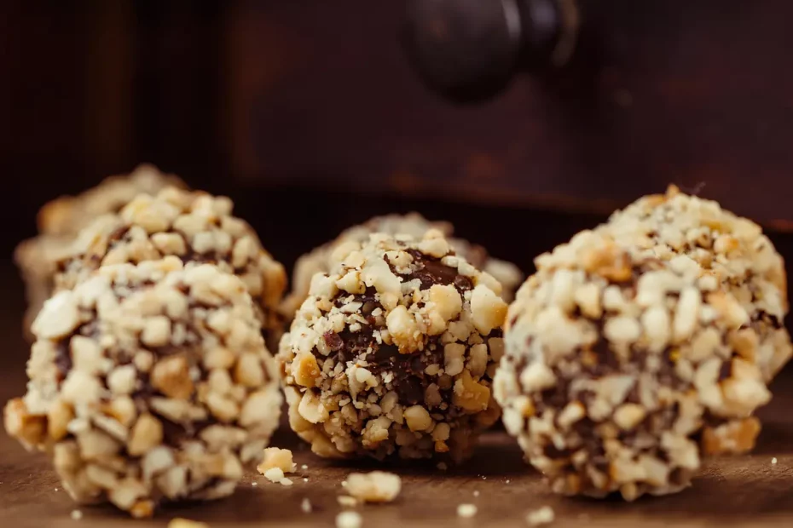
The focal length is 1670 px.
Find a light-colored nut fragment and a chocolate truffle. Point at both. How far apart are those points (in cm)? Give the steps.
Light-colored nut fragment: at (731, 437), depth ≈ 19.3 cm
Chocolate truffle: at (627, 370), depth ≈ 18.9 cm
Difference in the image plane ≈ 1.5 cm
Depth difference = 19.3 − 18.9 = 0.4 cm
Straight-line distance = √(difference in the image plane² + depth difference²) = √(1.5² + 0.4²) = 1.6 cm
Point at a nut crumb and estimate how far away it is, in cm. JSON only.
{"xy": [374, 486], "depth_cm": 19.9}
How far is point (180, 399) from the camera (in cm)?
19.0
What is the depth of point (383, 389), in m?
0.211
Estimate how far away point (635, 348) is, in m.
0.190
